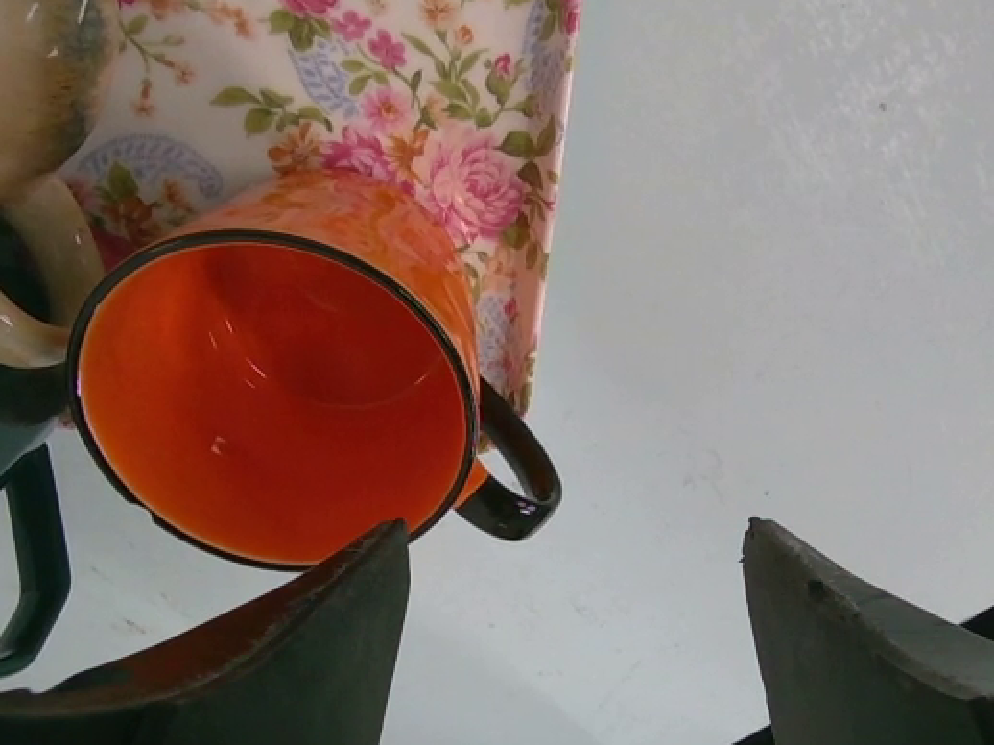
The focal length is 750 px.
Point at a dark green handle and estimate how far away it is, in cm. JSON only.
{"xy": [23, 575], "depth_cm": 21.8}
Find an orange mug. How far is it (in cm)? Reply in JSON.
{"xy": [273, 400], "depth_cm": 23.7}
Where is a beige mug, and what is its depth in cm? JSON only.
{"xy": [23, 95], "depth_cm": 15.2}
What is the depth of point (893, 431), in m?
0.296
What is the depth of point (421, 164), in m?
0.227
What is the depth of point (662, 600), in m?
0.329
